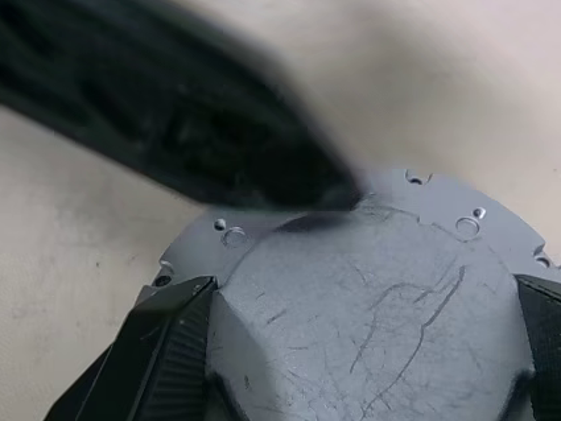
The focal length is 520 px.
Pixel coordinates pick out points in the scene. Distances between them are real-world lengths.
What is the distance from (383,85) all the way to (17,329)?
0.129 meters

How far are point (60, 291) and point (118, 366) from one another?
7.5cm

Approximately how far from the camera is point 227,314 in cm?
9.7

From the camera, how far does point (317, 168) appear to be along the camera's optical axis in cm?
9.6

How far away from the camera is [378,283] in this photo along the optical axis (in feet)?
0.321

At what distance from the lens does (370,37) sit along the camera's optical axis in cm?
18.4

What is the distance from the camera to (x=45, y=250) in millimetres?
140

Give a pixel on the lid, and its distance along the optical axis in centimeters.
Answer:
(367, 364), 8.9 centimeters

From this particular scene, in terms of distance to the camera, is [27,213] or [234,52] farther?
[27,213]

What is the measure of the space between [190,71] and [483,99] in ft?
0.387

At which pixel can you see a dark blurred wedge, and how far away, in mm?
(215, 139), 87 mm

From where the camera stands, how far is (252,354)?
9.2 centimetres

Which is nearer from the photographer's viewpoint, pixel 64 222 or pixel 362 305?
pixel 362 305

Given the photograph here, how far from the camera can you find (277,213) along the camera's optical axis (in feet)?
0.362

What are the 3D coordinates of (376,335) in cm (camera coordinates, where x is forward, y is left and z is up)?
(9.2, -1.7, -2.3)

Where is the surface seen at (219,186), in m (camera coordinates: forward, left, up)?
(0.095, 0.011, 0.004)

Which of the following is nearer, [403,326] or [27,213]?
[403,326]

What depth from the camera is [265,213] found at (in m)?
0.111
